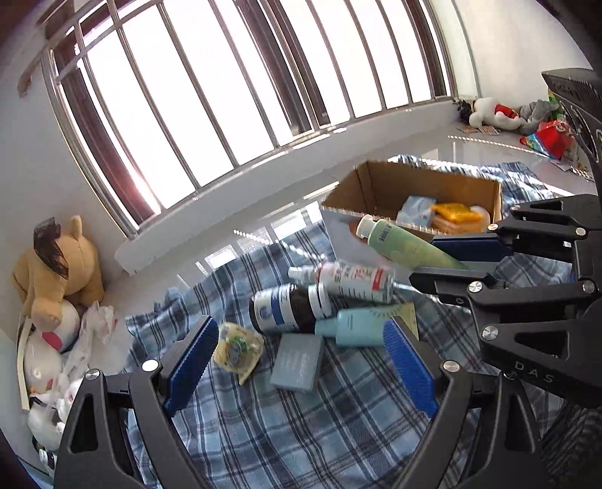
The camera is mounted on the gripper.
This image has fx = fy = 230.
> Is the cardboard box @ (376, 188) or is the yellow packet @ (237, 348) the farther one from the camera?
The cardboard box.
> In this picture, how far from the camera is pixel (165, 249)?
0.565 m.
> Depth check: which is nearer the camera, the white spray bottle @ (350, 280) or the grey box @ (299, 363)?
The grey box.
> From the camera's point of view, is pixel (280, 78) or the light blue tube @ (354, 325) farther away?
Pixel (280, 78).
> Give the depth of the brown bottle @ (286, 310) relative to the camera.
0.237 m.
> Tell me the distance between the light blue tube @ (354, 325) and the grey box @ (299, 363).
0.069 m.
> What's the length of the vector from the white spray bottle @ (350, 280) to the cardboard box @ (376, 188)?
0.176 m.
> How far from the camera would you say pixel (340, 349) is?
0.232 m.
